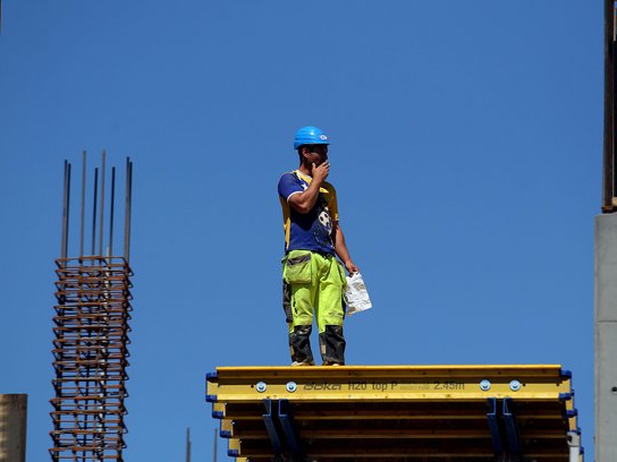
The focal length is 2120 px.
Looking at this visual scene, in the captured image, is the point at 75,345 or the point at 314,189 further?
the point at 75,345

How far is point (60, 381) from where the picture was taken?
62953 mm

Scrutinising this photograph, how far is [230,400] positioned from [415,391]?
6.49 ft

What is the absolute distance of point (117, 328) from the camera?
63.6 metres

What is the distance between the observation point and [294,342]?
23.4 meters

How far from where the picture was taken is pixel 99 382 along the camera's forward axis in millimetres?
62826

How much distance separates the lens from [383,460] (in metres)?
24.2

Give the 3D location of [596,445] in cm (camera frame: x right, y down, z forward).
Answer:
(274, 205, 2021)

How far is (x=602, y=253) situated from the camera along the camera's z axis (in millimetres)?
20541

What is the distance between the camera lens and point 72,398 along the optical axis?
207ft

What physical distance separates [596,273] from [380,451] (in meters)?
4.52

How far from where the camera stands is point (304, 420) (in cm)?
2342

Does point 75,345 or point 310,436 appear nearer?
point 310,436

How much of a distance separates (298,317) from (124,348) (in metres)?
40.7

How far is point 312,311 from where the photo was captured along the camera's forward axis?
77.3 ft

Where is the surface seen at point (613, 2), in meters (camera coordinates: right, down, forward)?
(3.22, -2.42, 22.40)

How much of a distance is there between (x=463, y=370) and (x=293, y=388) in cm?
184

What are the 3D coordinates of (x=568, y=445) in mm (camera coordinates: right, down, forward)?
(2640, 2180, 21479)

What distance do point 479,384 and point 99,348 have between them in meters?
41.1

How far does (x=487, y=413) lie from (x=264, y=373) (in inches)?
95.4

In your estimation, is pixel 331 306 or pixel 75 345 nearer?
pixel 331 306
